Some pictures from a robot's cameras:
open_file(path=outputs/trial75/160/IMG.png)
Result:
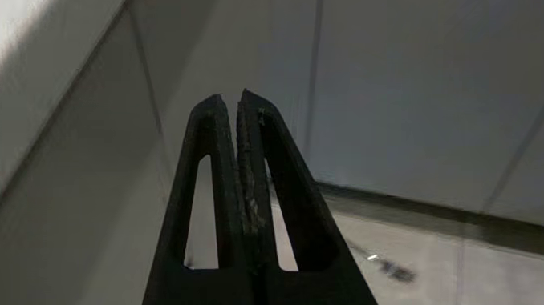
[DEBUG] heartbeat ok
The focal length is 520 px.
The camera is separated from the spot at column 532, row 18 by 68cm.
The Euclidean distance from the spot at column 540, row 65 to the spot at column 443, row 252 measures 47cm.
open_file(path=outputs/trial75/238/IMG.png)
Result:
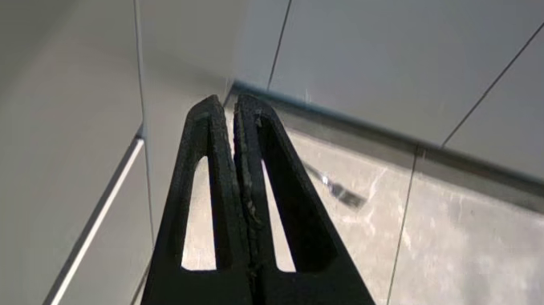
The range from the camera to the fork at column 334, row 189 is 102cm.
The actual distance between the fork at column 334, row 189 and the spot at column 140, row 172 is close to 55cm.
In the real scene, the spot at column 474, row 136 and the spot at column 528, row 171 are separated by 11cm, point to point.
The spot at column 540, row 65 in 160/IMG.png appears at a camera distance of 73cm.
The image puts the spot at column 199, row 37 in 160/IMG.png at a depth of 44cm.
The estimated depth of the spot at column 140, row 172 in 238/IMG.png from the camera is 53cm.
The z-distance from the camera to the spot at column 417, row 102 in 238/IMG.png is 91cm.
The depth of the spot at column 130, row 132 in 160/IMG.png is 33cm.
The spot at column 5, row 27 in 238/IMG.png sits 22cm from the camera.
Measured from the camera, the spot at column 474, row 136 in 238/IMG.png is 94cm away.
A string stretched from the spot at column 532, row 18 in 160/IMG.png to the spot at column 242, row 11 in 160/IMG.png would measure 36cm.
